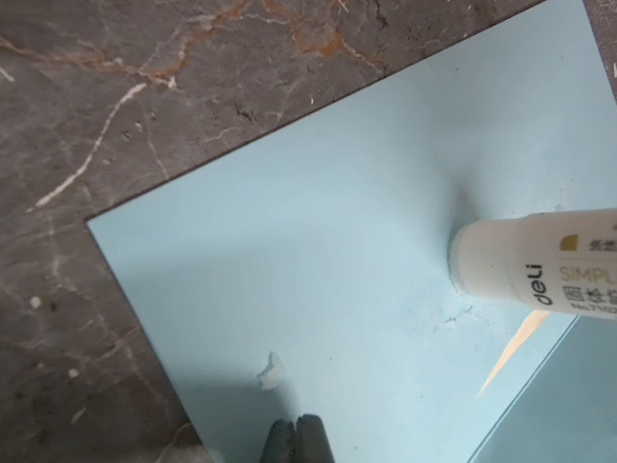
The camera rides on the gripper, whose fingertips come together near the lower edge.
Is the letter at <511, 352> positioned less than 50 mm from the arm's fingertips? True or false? false
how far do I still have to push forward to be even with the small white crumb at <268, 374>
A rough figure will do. 10 mm
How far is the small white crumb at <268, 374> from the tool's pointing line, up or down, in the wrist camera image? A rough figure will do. up 12 mm
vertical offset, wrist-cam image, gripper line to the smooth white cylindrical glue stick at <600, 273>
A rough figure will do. up 35 mm
